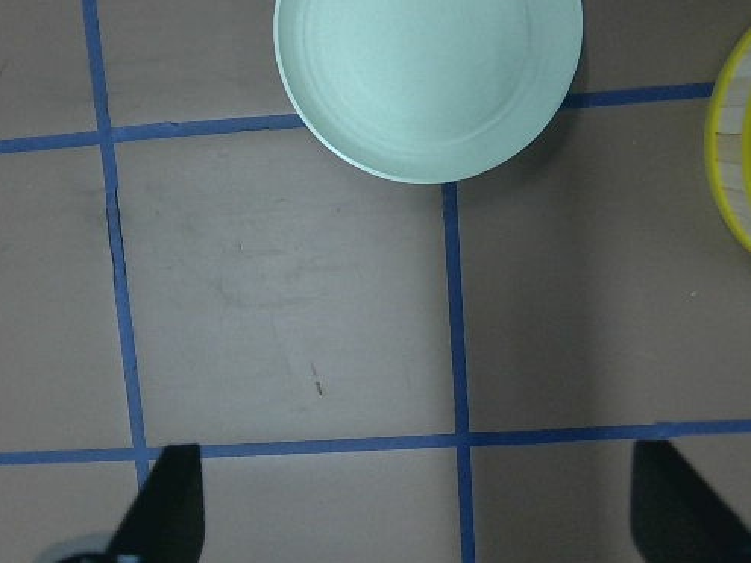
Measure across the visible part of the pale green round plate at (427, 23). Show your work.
Physical size: about 19.8 cm
Edges: (273, 27), (581, 27)
Size in pixels = 581 - 273 = 308 px
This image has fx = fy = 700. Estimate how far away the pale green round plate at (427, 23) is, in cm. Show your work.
Distance = focal length * physical size / size in pixels = 700 * 19.8 / 308 = 45.0 cm
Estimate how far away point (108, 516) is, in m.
0.534
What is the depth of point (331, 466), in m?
0.520
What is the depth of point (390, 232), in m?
0.498
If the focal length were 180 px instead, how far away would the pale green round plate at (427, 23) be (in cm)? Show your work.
Distance = focal length * physical size / size in pixels = 180 * 19.8 / 308 = 11.6 cm
